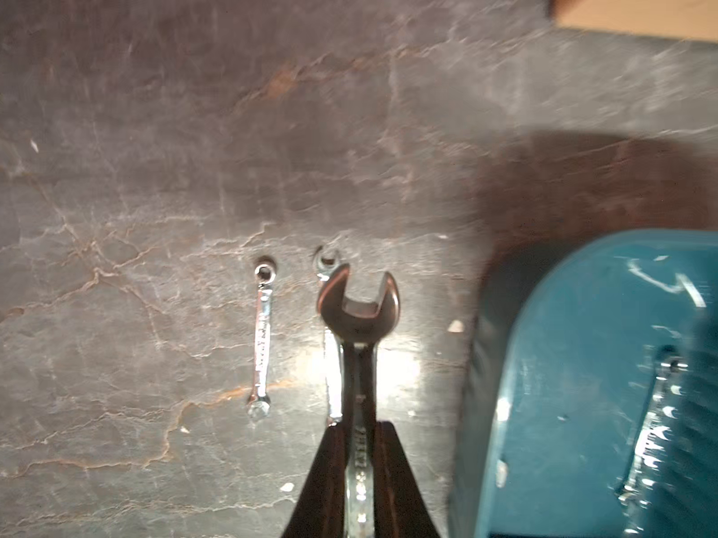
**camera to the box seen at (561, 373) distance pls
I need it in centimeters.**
19.8 cm

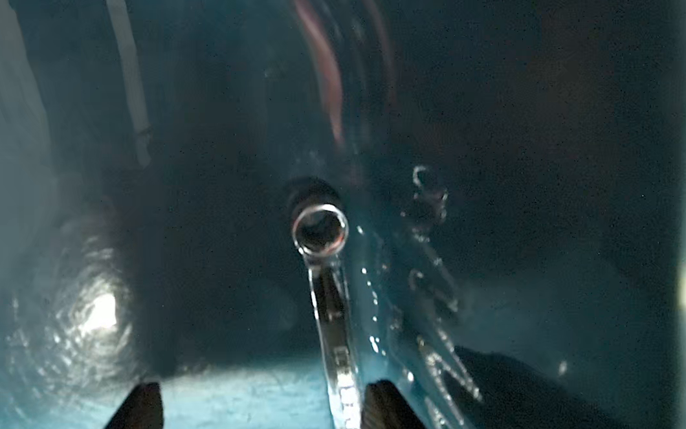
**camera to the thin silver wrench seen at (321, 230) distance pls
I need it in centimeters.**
10.4 cm

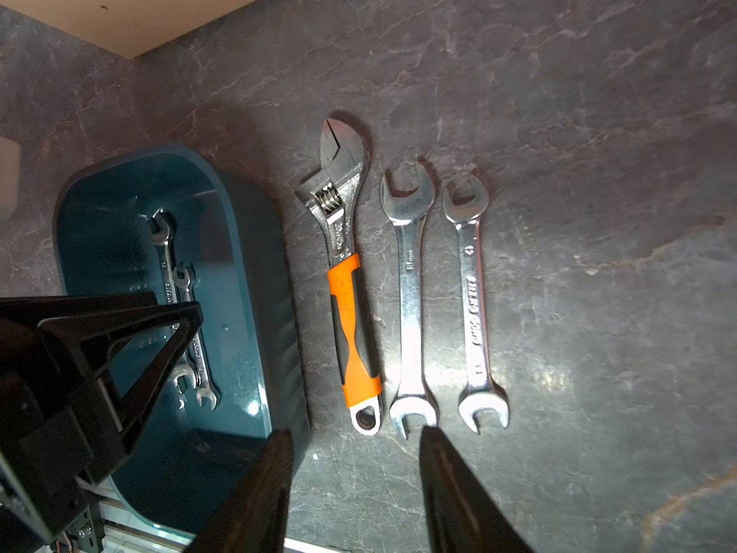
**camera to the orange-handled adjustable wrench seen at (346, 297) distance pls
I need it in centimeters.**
21.0 cm

